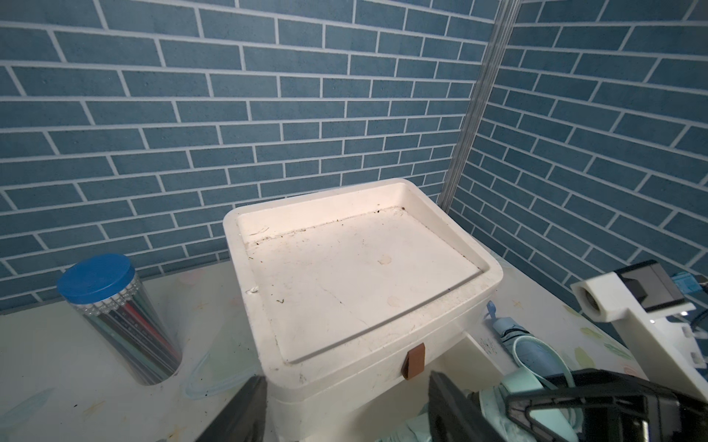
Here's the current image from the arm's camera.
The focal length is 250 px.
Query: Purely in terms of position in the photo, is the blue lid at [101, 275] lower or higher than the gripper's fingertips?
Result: higher
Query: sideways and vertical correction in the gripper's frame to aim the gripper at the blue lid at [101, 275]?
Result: 29.1 cm left; 8.3 cm down
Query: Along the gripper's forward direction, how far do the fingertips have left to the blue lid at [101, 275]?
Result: 18.2 cm
